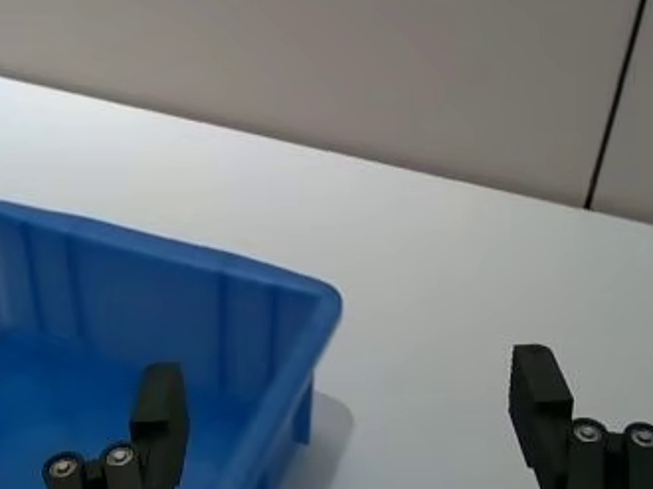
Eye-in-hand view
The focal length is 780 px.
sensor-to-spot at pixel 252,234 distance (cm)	47.3
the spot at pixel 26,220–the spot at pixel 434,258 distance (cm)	23.0
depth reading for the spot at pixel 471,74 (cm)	50.4
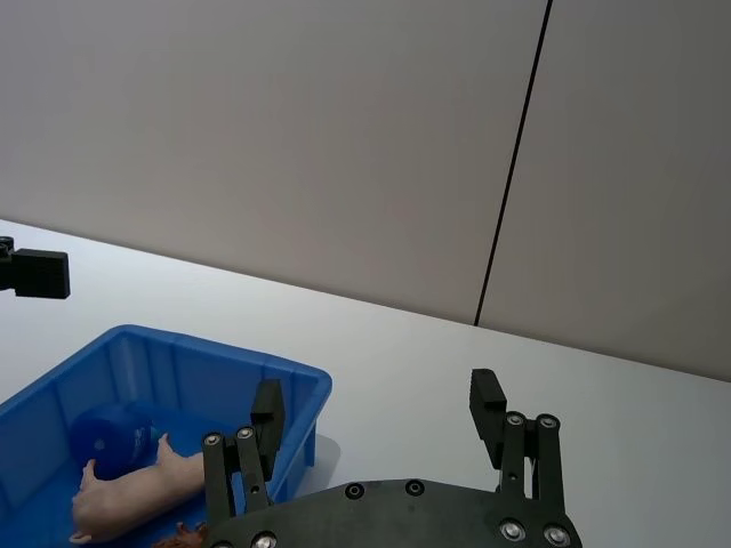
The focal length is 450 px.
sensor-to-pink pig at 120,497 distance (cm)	26.6
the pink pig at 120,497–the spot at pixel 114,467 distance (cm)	3.9
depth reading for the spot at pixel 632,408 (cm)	42.2
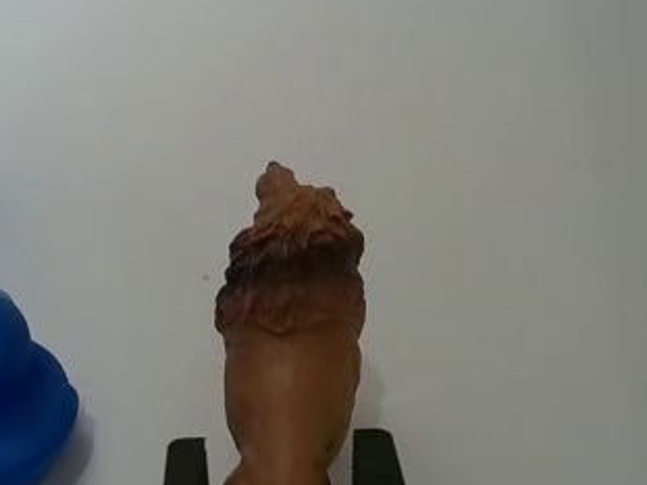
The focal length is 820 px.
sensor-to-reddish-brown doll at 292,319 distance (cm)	17.1
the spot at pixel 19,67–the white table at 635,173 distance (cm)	23.6
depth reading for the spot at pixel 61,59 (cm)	32.5
